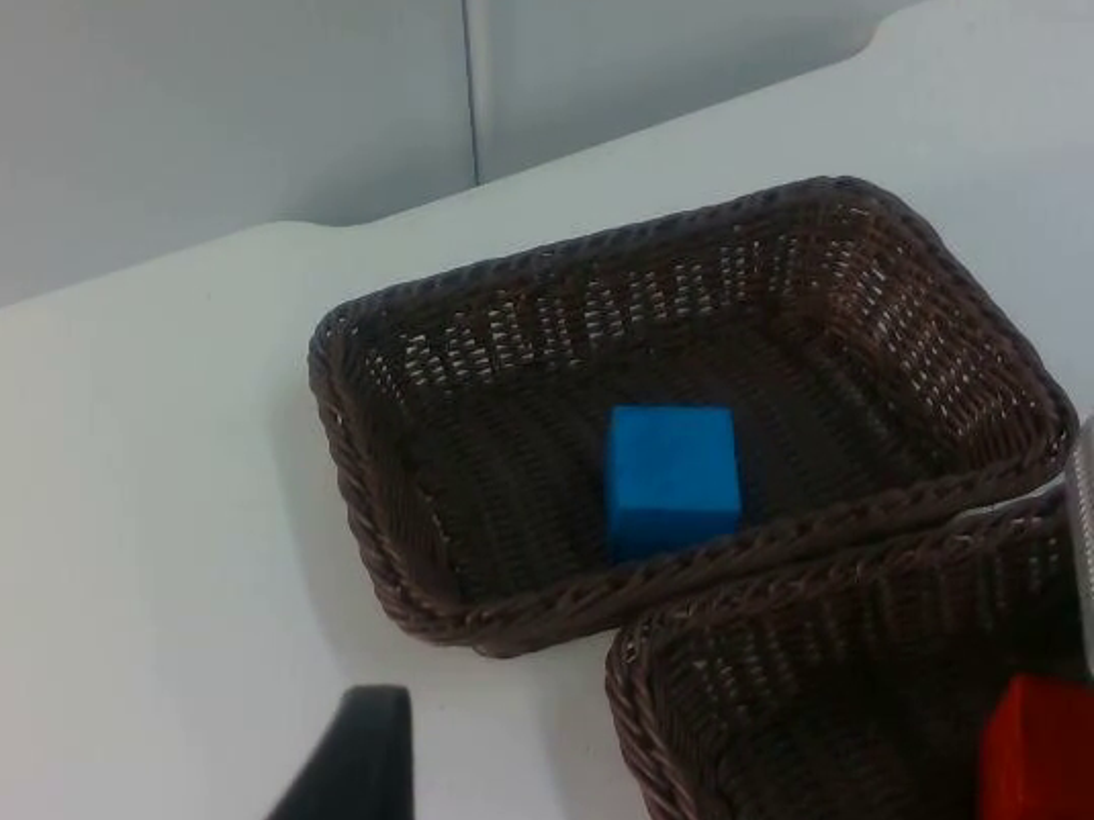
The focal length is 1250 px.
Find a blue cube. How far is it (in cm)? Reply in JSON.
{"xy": [673, 479], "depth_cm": 50.6}
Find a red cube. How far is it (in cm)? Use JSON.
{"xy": [1015, 765], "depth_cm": 41.9}
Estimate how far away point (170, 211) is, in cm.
70.0
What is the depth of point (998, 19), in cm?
80.7
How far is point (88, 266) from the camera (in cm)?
70.3
